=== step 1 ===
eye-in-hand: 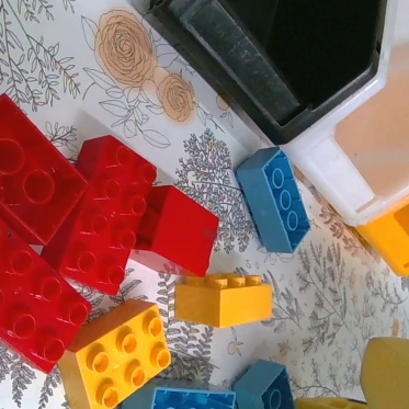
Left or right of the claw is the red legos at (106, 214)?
left
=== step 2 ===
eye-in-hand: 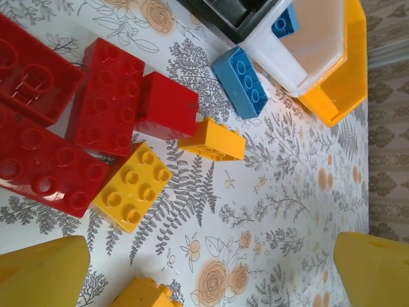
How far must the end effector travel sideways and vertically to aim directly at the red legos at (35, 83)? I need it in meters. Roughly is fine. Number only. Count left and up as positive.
0.08, 0.05
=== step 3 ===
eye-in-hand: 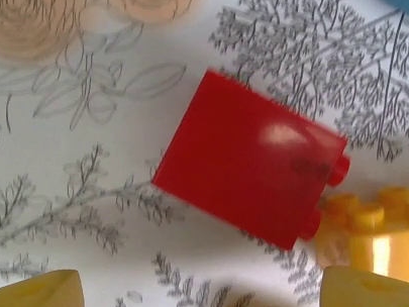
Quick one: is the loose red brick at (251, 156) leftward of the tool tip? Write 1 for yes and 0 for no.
0
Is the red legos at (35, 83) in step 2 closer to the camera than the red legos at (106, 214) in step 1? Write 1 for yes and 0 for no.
1
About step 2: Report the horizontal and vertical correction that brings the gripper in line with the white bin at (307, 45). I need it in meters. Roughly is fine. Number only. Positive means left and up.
-0.12, 0.06
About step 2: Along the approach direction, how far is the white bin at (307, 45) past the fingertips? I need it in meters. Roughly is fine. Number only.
0.27
